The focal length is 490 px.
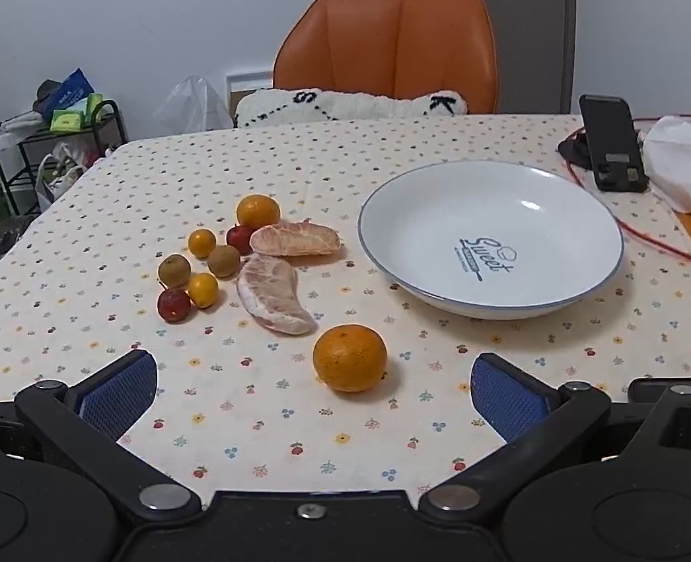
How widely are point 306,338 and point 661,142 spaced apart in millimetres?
411

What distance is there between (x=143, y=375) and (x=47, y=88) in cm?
217.8

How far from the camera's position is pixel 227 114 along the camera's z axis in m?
1.74

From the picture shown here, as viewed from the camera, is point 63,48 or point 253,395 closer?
point 253,395

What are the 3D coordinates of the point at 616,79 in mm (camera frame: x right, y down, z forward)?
(892, -627, 1330)

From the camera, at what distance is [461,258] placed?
0.38 metres

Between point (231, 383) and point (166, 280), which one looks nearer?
point (231, 383)

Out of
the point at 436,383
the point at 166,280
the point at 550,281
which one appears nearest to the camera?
the point at 436,383

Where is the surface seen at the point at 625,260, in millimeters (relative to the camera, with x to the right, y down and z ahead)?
(234, -13, 365)

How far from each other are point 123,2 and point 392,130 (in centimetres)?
160.3

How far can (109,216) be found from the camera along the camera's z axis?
0.50m

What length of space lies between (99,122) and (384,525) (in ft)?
6.69

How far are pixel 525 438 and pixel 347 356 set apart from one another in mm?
203

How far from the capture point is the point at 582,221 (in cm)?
37.0

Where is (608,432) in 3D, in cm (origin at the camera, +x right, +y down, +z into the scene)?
(5.0, 2.9, 8.1)

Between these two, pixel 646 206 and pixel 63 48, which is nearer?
pixel 646 206

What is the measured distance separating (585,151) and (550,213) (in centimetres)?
17.9

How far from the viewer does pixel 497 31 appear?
1.61m

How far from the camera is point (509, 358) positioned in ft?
0.99

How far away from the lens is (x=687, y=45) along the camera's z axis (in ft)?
2.94

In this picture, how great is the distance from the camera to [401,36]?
89.0 centimetres

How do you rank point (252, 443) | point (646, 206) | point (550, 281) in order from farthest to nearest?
point (646, 206), point (550, 281), point (252, 443)

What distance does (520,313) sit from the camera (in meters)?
0.29
